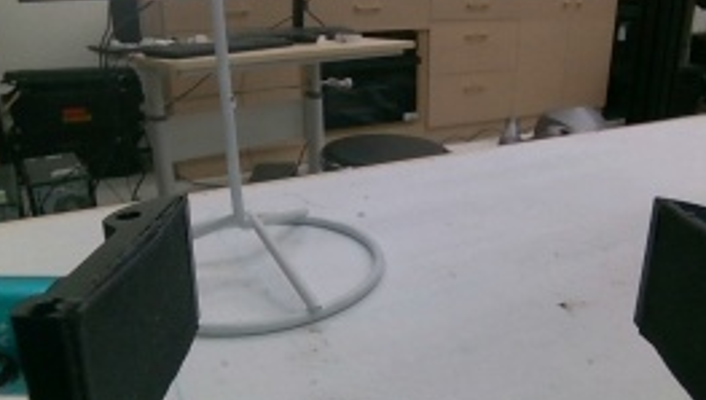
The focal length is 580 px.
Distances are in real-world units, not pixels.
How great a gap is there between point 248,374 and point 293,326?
37 mm

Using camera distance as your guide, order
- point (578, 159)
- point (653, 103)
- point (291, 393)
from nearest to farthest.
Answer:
1. point (291, 393)
2. point (578, 159)
3. point (653, 103)

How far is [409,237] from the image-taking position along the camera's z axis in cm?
35.2

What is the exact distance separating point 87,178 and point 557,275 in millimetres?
1560

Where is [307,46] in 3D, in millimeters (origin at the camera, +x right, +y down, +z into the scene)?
(-128, -432, 1650)

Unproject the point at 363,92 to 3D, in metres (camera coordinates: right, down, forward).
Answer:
(0.051, -0.498, 2.707)

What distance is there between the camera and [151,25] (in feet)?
7.967

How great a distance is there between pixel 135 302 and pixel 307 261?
0.248 meters

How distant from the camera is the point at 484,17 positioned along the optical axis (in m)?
2.809

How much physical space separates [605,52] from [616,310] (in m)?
3.253

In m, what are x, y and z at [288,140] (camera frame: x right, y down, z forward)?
(-0.254, -0.234, 2.318)

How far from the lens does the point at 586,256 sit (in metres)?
0.321

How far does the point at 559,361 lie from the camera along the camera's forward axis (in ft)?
0.752

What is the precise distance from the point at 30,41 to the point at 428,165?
2823mm

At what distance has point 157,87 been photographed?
66.35 inches

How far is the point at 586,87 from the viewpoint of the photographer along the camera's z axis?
316.4 centimetres

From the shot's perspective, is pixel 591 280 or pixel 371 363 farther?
pixel 591 280

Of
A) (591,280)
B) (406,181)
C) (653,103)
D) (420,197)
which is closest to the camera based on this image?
(591,280)

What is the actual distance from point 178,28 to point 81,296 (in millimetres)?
2582

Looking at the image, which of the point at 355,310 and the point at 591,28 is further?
the point at 591,28

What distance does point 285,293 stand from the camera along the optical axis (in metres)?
0.287

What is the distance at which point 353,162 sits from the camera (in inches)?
53.24

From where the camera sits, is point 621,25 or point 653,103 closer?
point 653,103
